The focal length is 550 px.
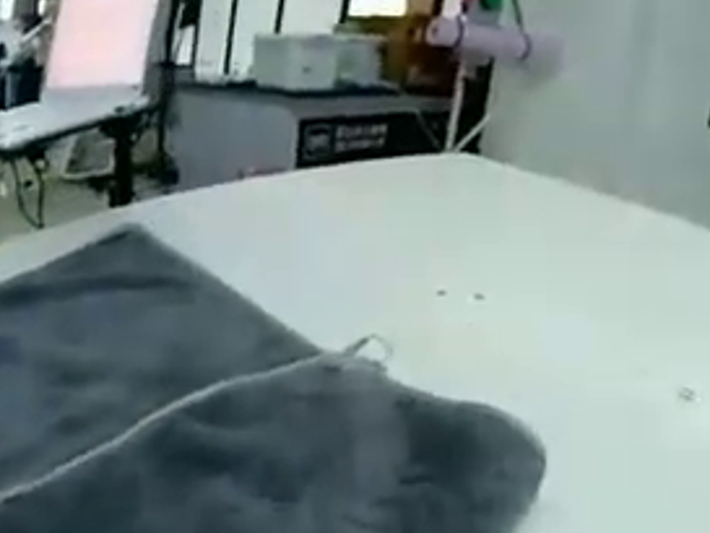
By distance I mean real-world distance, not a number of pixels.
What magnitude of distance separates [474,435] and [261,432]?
114mm

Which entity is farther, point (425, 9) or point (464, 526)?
point (425, 9)

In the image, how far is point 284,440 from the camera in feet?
0.91

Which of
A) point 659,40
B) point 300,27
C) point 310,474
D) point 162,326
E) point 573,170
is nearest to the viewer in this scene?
point 310,474

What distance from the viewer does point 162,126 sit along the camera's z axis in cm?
384.0

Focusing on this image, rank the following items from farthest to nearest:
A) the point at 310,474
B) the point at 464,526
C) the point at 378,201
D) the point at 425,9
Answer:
1. the point at 425,9
2. the point at 378,201
3. the point at 310,474
4. the point at 464,526

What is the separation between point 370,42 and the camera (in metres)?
2.69

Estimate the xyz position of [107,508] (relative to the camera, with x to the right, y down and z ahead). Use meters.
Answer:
(-0.128, 0.105, 0.230)

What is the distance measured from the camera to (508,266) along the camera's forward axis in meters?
0.56

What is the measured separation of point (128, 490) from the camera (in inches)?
9.57

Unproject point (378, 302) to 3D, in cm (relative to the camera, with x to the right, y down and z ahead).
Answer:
(2.0, 3.1, 47.0)

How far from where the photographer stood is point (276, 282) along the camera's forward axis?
0.51m

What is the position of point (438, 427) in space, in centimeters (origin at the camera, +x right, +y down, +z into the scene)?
(4.1, 8.2, 27.0)

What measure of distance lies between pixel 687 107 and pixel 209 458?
2599mm

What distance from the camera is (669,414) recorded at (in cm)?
32.0

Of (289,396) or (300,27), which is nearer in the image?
(289,396)

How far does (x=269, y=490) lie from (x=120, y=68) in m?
0.75

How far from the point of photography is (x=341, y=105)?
7.696ft

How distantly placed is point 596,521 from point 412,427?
109 millimetres

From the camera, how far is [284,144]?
91.33 inches

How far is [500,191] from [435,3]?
346.6cm

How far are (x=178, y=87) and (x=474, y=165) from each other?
2451 mm

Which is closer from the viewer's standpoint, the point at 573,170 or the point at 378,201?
the point at 378,201
